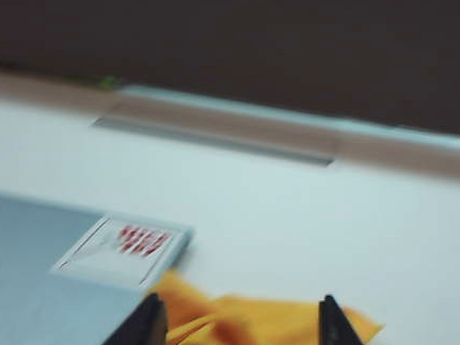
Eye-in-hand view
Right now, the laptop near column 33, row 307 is 372 millimetres from the gripper tips.
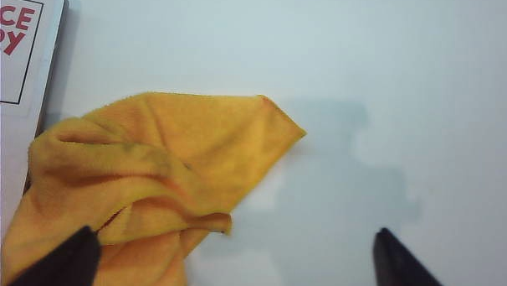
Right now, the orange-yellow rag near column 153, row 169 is 179 millimetres from the gripper tips.
